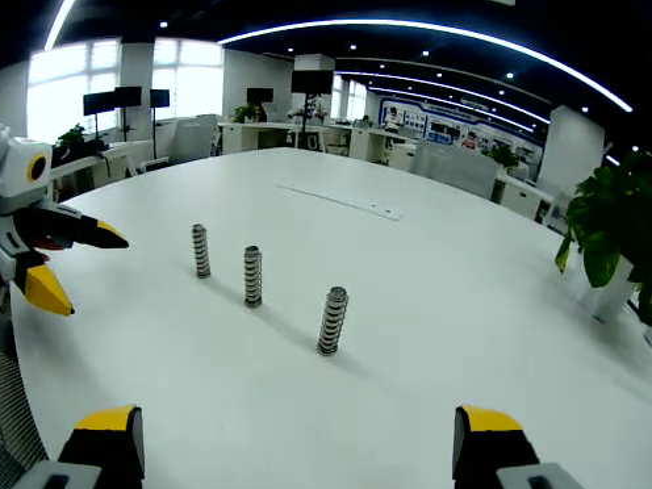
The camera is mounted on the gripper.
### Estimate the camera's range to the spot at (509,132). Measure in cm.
approximately 585.3 cm

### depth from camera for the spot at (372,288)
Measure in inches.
approximately 11.8 in

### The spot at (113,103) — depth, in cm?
approximately 297.6 cm

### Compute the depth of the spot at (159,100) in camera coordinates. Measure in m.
approximately 3.612 m

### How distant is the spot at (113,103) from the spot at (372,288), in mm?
approximately 4908 mm

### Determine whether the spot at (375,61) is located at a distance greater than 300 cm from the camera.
yep

